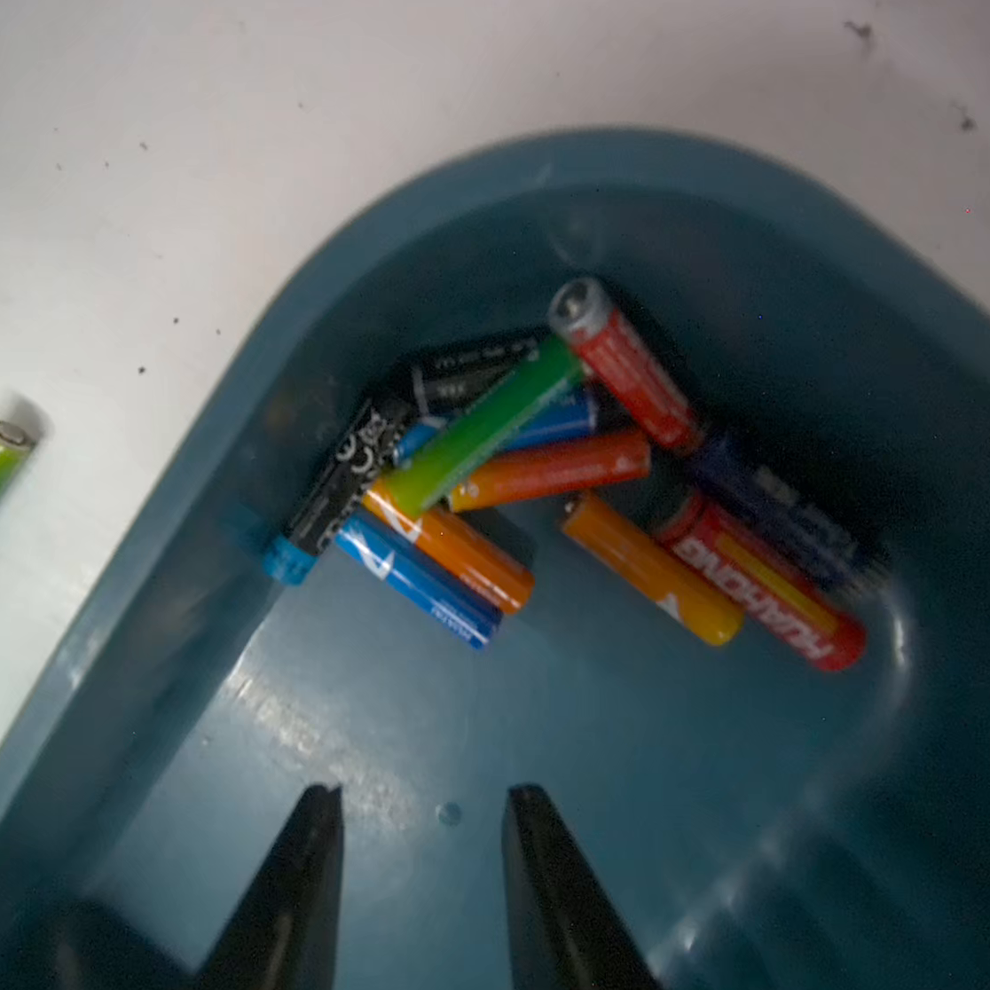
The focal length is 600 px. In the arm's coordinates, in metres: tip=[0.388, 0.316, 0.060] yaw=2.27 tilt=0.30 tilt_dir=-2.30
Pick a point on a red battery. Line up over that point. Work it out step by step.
Red battery: at (705, 536)
Spot straight below the gripper: (422, 670)
Gap right in the picture: about 0.058 m
Gap up in the picture: about 0.035 m
Picture right, in the arm's axes = (cos(yaw), sin(yaw)) = (cos(2.27), sin(2.27)) = (-0.644, 0.765)
Picture up, in the arm's axes = (-sin(yaw), cos(yaw)) = (-0.765, -0.644)
Move = gap right * picture right + gap up * picture up = 0.058 * (-0.644, 0.765) + 0.035 * (-0.765, -0.644) = (-0.064, 0.022) m
New position = tip + move = (0.388, 0.316) + (-0.064, 0.022) = (0.324, 0.338) m
Distance to move = sqrt((-0.064)^2 + 0.022^2) = 0.068 m
Already lined up (within 0.02 m)? 0.068 >= 0.02, so no
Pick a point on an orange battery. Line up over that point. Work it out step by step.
Orange battery: at (593, 524)
Spot straight below the gripper: (422, 670)
Gap right in the picture: about 0.037 m
Gap up in the picture: about 0.036 m
Picture right, in the arm's axes = (cos(yaw), sin(yaw)) = (cos(2.27), sin(2.27)) = (-0.644, 0.765)
Picture up, in the arm's axes = (-sin(yaw), cos(yaw)) = (-0.765, -0.644)
Move = gap right * picture right + gap up * picture up = 0.037 * (-0.644, 0.765) + 0.036 * (-0.765, -0.644) = (-0.051, 0.005) m
New position = tip + move = (0.388, 0.316) + (-0.051, 0.005) = (0.337, 0.321) m
Distance to move = sqrt((-0.051)^2 + 0.005^2) = 0.051 m
Already lined up (within 0.02 m)? 0.051 >= 0.02, so no
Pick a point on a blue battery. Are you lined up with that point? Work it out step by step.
Blue battery: at (386, 554)
Spot straight below the gripper: (422, 670)
Gap right in the picture: about -0.007 m
Gap up in the picture: about 0.028 m
Picture right, in the arm's axes = (cos(yaw), sin(yaw)) = (cos(2.27), sin(2.27)) = (-0.644, 0.765)
Picture up, in the arm's axes = (-sin(yaw), cos(yaw)) = (-0.765, -0.644)
Move = gap right * picture right + gap up * picture up = -0.007 * (-0.644, 0.765) + 0.028 * (-0.765, -0.644) = (-0.017, -0.023) m
New position = tip + move = (0.388, 0.316) + (-0.017, -0.023) = (0.371, 0.293) m
Distance to move = sqrt((-0.017)^2 + (-0.023)^2) = 0.029 m
Lined up (within 0.02 m)? 0.029 >= 0.02, so no
